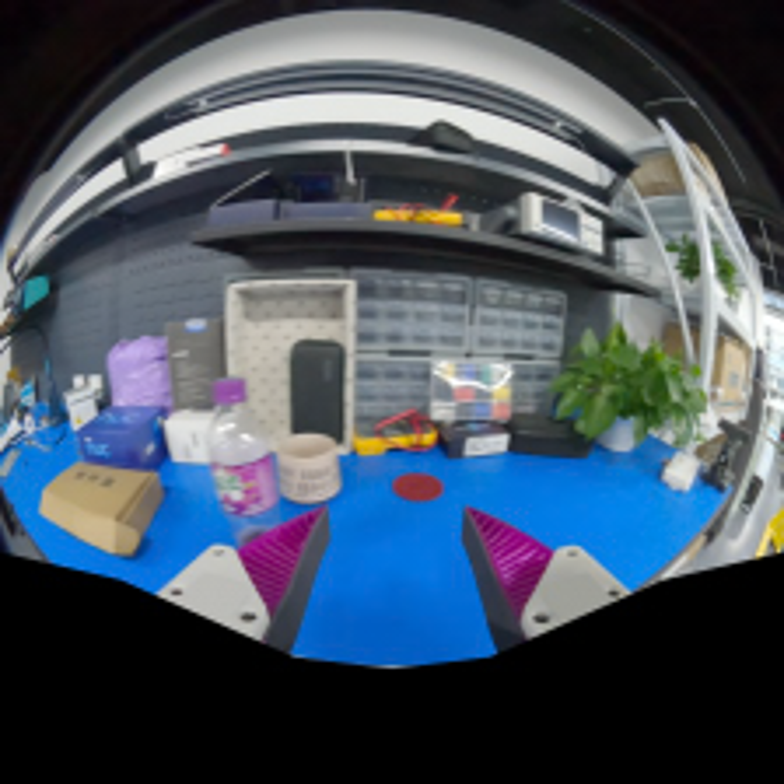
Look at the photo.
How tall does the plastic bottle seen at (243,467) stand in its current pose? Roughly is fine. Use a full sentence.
As it sits, the plastic bottle seen at (243,467) is 23 cm tall.
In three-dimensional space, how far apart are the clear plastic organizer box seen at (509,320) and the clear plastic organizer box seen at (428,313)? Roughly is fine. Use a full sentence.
Taking depth into account, the clear plastic organizer box seen at (509,320) and the clear plastic organizer box seen at (428,313) are 20 cm apart.
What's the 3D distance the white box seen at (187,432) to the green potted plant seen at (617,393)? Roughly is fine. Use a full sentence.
The estimated distance from the green potted plant seen at (617,393) to the white box seen at (187,432) is 86 cm.
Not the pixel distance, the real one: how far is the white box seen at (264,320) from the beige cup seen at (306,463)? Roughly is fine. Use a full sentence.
The distance from the white box seen at (264,320) to the beige cup seen at (306,463) is 35 cm.
